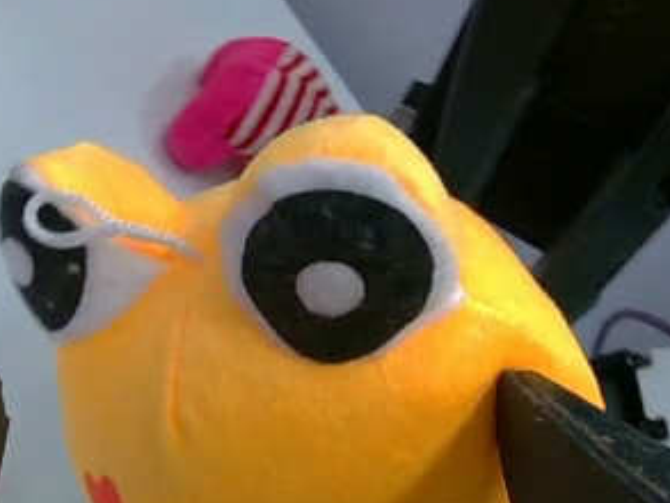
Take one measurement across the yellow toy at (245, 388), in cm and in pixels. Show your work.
Actual size ≈ 8.4 cm
Endpoints: (68, 436), (554, 307)
Size in pixels = √((554 − 68)² + (436 − 307)²) = 503 px
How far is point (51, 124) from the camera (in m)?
0.469
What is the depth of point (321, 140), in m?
0.127
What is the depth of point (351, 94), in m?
0.758
